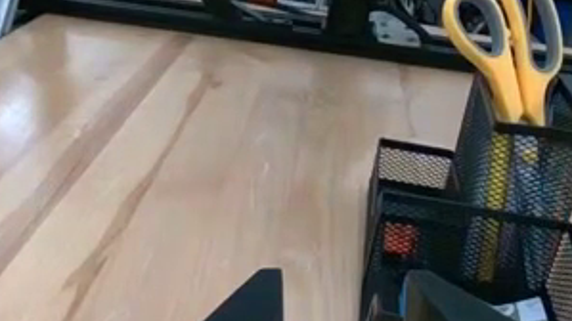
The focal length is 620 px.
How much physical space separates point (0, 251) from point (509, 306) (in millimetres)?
274

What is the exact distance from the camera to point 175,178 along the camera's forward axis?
16.56 inches

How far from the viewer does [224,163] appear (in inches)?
17.67

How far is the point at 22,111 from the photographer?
48.6cm

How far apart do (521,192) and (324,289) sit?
0.116 meters

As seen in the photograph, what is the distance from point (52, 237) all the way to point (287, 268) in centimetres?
13.5

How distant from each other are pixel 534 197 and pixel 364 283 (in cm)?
10.0

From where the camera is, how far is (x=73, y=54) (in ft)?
2.016

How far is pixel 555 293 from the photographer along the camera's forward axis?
0.319m

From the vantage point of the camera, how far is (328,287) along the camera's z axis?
0.337 meters

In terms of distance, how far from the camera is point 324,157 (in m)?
0.477

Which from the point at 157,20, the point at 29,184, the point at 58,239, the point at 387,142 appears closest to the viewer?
the point at 58,239

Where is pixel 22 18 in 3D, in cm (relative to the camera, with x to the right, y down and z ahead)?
(-30.0, -16.1, 70.1)

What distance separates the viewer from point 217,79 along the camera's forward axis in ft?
1.974

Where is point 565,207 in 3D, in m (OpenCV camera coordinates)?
(0.144, 0.024, 0.318)

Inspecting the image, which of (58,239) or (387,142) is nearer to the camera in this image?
(58,239)

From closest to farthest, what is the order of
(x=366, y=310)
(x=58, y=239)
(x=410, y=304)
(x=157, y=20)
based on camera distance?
(x=410, y=304), (x=366, y=310), (x=58, y=239), (x=157, y=20)

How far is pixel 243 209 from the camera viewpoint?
399 millimetres

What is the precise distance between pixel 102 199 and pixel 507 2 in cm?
26.1

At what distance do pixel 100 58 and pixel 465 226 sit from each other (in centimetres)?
42.6

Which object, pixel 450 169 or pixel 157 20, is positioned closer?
pixel 450 169

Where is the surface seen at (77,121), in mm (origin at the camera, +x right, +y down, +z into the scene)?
(-164, -31, 484)

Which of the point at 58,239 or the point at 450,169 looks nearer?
the point at 58,239
